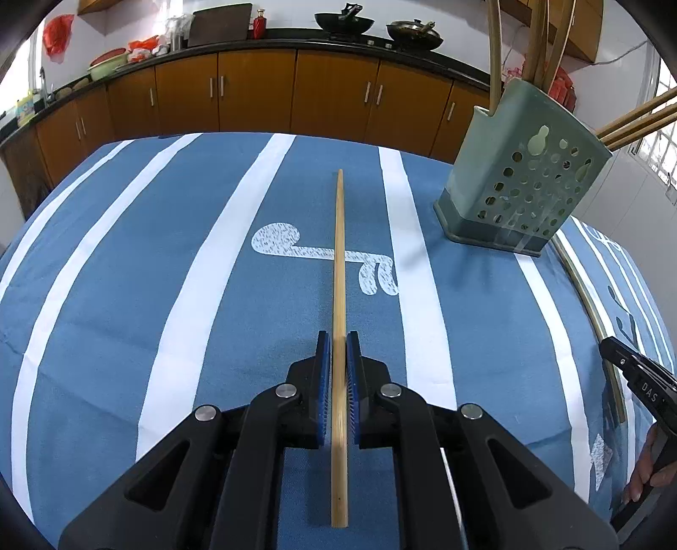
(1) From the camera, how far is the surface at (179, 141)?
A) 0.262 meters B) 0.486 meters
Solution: A
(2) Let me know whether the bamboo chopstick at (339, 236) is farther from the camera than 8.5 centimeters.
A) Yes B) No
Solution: A
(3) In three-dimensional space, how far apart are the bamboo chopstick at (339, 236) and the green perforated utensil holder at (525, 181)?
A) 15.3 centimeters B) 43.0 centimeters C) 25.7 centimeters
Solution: A
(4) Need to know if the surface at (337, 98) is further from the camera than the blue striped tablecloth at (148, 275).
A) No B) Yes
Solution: B
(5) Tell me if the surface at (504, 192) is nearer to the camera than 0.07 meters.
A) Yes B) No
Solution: B
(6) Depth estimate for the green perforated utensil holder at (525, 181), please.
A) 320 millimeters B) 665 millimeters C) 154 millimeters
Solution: C
